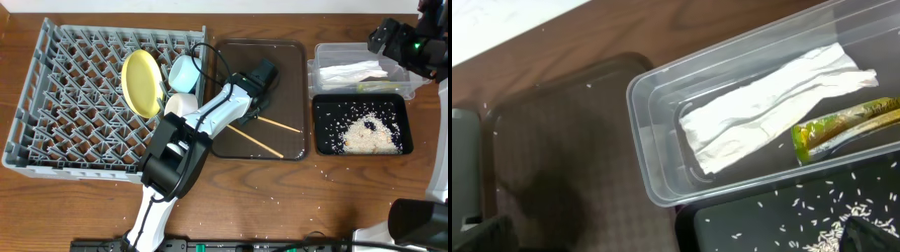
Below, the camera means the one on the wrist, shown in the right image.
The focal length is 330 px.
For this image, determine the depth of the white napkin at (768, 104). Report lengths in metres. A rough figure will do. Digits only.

0.37

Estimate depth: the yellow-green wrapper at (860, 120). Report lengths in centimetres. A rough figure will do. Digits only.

33

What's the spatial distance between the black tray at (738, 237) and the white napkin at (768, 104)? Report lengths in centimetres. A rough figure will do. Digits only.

15

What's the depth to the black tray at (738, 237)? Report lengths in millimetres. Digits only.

370

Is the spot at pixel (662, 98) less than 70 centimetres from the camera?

Yes

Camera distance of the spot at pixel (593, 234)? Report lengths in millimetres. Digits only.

431

